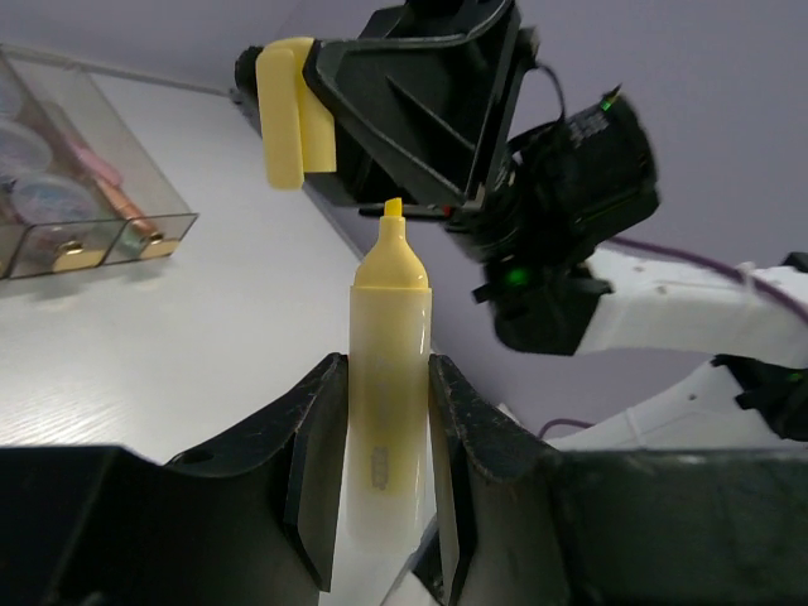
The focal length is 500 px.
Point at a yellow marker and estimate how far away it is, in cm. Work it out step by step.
Pixel: (392, 293)
Opposite edges: (382, 550), (394, 200)
Size in the image = sqrt((394 - 382)^2 + (550 - 200)^2) = 350 px
Physical size ≈ 10.3 cm
Depth = focal length * physical size / size in the image = 500 * 10.3 / 350 = 14.7 cm
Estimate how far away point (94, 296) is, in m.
0.44
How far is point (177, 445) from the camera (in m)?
0.41
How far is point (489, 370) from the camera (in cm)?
82.8
